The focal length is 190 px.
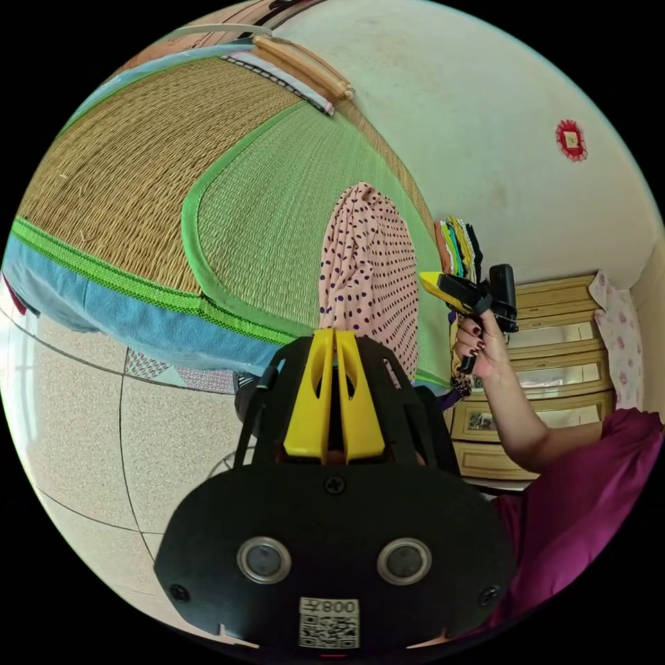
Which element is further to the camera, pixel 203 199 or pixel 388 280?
pixel 388 280

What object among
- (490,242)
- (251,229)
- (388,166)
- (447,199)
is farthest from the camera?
(490,242)

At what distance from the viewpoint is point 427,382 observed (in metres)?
0.742

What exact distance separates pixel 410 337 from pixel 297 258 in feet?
1.158

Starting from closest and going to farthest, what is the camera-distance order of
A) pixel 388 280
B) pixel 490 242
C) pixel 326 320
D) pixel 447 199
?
1. pixel 326 320
2. pixel 388 280
3. pixel 447 199
4. pixel 490 242

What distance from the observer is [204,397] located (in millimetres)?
778

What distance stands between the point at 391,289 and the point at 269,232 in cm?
31.4

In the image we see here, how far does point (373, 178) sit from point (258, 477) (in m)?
0.851

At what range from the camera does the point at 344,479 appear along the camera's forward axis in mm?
49

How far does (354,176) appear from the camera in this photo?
1.561 ft

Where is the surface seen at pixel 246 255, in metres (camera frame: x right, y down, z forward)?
(-0.118, -0.108, 0.227)

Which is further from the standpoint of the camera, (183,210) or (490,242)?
(490,242)

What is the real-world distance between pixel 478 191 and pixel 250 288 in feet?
5.714

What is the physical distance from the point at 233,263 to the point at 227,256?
1.1 centimetres

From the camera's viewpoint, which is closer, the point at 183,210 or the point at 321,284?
the point at 183,210

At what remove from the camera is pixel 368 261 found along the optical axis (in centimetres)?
38.7

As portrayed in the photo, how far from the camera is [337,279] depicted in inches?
12.80

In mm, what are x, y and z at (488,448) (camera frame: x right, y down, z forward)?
(1957, 1418, 1799)

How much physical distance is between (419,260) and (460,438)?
2.491 m

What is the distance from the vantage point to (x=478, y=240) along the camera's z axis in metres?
1.437

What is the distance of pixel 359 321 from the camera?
325mm

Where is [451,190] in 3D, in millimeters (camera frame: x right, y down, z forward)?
(864, -1106, 1055)

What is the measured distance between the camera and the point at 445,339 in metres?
1.051
